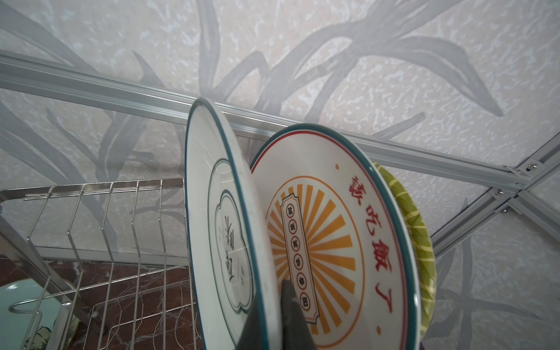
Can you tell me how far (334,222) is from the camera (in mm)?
145

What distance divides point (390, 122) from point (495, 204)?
0.32 m

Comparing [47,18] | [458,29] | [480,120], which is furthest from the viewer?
[480,120]

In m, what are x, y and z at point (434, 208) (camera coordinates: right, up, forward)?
(0.387, -0.072, 0.470)

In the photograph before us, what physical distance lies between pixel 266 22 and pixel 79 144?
0.33m

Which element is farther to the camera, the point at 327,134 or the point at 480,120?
the point at 480,120

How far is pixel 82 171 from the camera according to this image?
345mm

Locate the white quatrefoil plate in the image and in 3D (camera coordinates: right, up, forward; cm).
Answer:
(218, 227), at (-4.4, -3.8, 15.9)

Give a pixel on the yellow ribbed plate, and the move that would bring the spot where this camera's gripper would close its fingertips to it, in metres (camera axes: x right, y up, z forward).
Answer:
(421, 242), offset (0.099, 0.010, 0.036)

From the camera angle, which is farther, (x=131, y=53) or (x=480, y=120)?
(x=480, y=120)

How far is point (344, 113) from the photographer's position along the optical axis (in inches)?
12.24

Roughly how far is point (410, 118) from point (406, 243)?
0.31 meters

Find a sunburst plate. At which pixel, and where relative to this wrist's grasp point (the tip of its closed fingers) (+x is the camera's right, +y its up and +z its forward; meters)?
[327, 242], offset (0.043, 0.003, 0.056)

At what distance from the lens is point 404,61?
0.27 m

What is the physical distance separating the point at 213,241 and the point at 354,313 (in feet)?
0.38

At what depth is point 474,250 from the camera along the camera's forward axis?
1.527ft

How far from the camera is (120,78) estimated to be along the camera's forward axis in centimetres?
25.6

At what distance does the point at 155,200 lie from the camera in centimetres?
40.0

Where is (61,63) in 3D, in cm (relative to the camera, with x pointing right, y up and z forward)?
(-26.2, 13.2, 24.4)

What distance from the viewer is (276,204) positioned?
0.680ft
